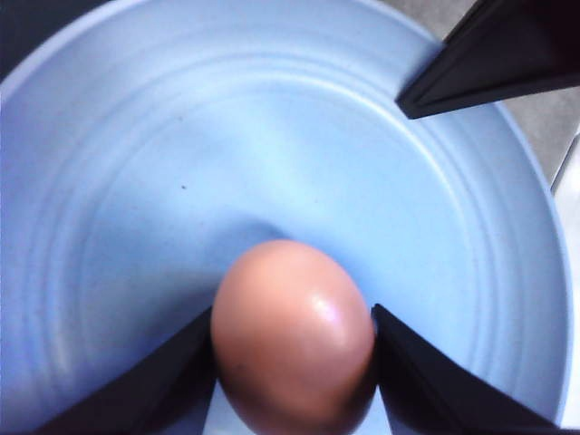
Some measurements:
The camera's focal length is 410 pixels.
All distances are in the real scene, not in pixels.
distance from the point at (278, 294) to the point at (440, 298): 3 inches
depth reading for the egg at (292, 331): 4 inches
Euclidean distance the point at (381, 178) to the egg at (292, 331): 3 inches
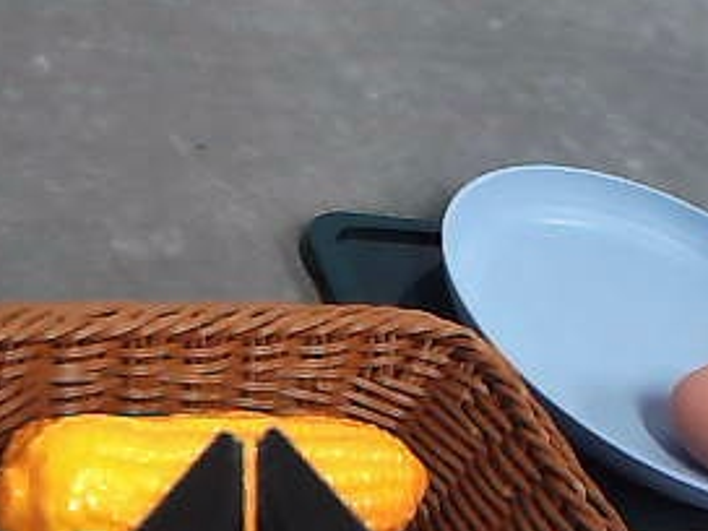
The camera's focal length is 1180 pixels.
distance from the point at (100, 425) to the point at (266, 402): 3 inches
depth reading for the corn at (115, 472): 12 inches
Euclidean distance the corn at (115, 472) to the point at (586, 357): 10 inches
